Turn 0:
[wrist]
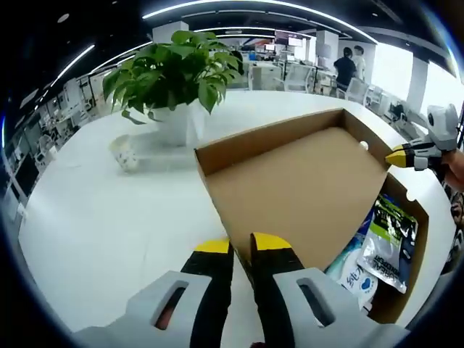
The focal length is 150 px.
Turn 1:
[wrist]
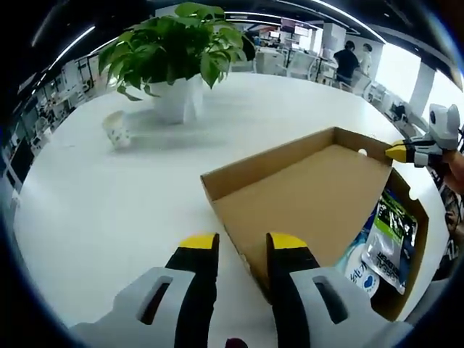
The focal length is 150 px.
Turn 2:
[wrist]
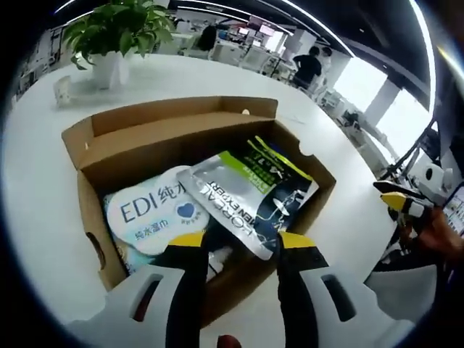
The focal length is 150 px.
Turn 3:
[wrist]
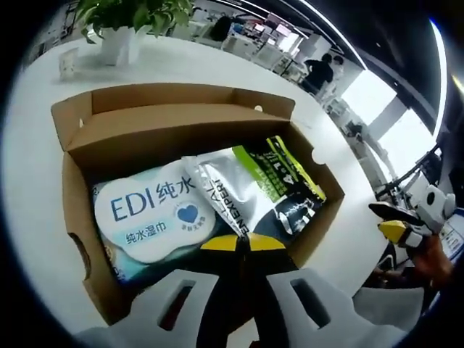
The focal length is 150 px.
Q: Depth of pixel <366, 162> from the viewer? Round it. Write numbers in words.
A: one hundred seventy-three centimetres
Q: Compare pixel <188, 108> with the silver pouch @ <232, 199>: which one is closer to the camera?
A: the silver pouch @ <232, 199>
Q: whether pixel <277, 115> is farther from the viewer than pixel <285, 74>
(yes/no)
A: no
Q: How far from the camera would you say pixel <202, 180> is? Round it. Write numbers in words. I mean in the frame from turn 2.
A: fifteen centimetres
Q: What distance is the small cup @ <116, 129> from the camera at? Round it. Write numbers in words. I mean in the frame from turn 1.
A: twenty-seven centimetres
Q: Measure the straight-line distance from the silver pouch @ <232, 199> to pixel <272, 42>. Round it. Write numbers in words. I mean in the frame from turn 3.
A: three hundred seventy-three centimetres
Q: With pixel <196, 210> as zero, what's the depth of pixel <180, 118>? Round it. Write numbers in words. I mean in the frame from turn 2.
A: fourteen centimetres
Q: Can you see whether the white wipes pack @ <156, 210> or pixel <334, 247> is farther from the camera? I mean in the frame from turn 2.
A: pixel <334, 247>
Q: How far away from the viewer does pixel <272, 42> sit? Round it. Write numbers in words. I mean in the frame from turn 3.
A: two hundred forty-nine centimetres
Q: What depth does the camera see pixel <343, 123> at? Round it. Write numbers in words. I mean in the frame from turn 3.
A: three hundred eighty-seven centimetres
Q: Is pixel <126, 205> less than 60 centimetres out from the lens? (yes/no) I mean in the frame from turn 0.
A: yes
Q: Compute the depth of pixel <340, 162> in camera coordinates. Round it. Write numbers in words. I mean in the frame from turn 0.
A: nineteen centimetres
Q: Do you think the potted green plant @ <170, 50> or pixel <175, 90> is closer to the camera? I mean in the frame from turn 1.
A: the potted green plant @ <170, 50>
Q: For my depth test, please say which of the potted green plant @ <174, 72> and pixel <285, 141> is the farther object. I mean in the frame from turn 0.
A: the potted green plant @ <174, 72>
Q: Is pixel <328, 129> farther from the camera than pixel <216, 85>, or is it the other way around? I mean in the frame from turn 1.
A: pixel <216, 85>
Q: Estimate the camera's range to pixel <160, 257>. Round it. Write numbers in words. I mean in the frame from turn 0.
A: nineteen centimetres
